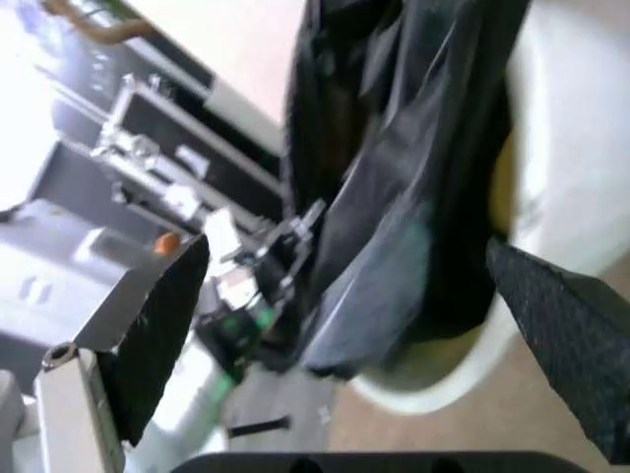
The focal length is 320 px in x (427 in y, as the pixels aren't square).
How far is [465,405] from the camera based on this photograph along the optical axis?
1.777 ft

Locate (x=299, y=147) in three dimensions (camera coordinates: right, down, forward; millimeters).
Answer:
(-11, -70, 326)

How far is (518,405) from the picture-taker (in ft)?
1.555

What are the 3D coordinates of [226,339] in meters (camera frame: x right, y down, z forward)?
(-0.075, 0.067, 0.287)

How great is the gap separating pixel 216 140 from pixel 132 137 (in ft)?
0.886

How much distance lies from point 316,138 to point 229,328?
0.163 meters

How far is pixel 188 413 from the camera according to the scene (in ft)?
0.888

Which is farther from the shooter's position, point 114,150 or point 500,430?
point 114,150

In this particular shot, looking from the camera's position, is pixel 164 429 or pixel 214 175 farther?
pixel 214 175

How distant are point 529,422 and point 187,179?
1.058 metres

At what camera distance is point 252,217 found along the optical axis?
1.258 meters

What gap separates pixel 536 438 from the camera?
0.441 metres

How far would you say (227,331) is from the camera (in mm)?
286

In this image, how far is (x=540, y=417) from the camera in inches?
17.52

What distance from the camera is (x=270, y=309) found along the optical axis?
0.302m

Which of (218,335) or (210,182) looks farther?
(210,182)

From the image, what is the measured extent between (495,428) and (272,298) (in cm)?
41.4

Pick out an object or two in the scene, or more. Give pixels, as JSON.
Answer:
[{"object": "bag", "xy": [394, 197]}, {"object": "bin wall", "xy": [566, 149]}]
